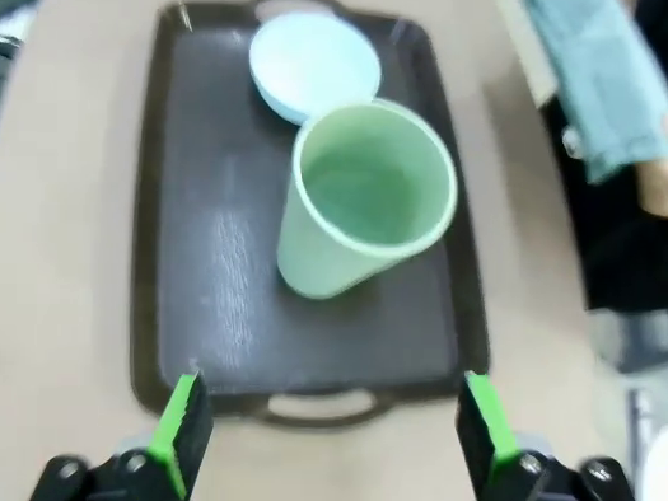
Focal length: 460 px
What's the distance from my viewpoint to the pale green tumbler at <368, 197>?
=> 32.2 cm, roughly.
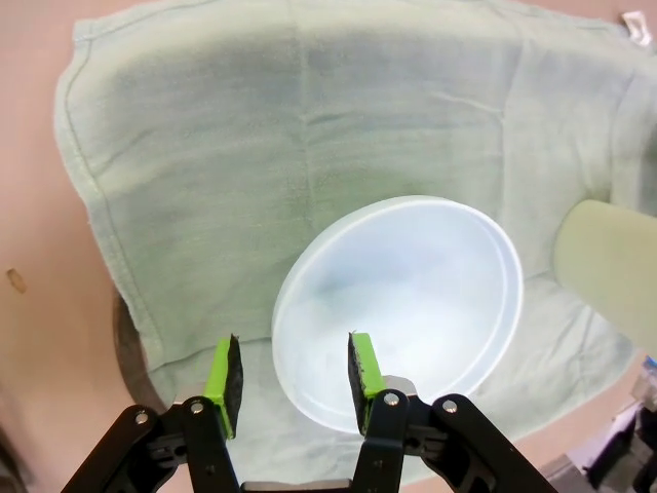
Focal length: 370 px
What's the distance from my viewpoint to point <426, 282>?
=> 17.4 cm, roughly.
